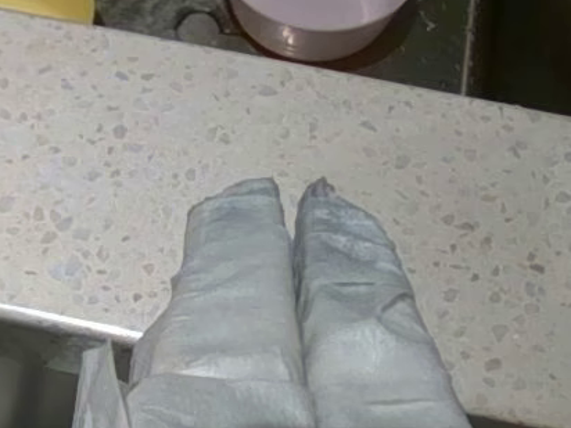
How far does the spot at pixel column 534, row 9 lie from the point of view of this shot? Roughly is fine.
19in
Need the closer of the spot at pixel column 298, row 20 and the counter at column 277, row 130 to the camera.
the counter at column 277, row 130
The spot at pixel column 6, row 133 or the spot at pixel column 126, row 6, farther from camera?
the spot at pixel column 126, row 6
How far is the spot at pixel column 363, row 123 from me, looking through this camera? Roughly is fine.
11in
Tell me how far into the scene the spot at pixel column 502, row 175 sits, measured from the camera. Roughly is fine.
11in
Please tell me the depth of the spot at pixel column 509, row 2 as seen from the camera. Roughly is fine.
22in
